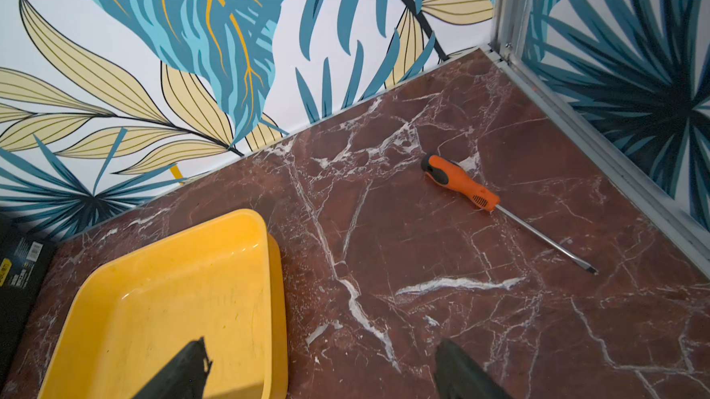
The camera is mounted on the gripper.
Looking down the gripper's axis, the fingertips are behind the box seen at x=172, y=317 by 23.6 cm.
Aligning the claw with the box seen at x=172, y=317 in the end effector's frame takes 22.8 cm left and 25.4 cm down.
